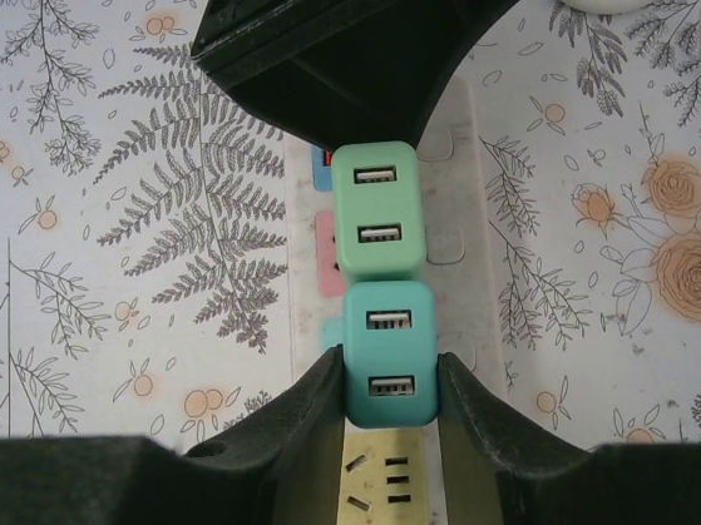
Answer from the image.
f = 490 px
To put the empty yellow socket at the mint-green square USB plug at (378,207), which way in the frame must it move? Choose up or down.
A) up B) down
A
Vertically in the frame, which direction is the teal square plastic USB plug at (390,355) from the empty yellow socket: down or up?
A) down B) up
B
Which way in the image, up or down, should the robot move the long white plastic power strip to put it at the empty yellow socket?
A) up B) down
B
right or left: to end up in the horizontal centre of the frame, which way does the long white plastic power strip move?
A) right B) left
B
